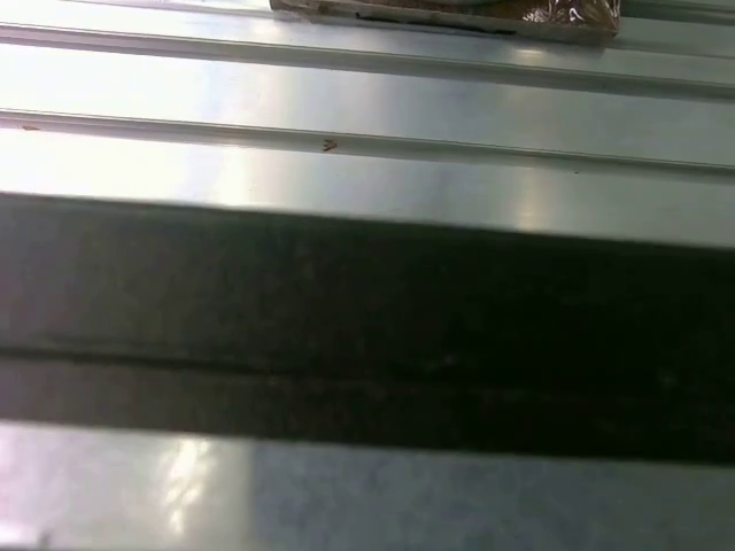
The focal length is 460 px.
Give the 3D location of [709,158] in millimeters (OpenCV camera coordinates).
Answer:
(158, -56, 206)

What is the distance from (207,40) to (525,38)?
14.6cm

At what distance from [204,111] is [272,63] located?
38mm

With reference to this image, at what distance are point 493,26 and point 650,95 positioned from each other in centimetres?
8.1

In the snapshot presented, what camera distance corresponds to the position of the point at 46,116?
0.650 feet

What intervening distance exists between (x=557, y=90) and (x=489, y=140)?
4.1 centimetres

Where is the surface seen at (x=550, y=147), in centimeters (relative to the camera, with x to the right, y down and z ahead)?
(8.4, -6.0, 20.6)

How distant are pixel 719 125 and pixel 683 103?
0.062 ft

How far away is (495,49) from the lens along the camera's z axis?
0.685 ft

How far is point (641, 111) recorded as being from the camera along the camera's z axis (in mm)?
208

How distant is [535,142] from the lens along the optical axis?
0.675 ft

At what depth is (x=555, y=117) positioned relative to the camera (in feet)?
0.679

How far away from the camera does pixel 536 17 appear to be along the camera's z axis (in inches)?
7.89

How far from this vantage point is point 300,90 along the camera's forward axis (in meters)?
0.205

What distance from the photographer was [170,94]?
0.202m

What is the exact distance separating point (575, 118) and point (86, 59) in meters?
0.223

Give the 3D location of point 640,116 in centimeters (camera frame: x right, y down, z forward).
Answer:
(12.7, -7.6, 20.8)

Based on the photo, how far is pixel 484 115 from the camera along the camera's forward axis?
0.677 ft
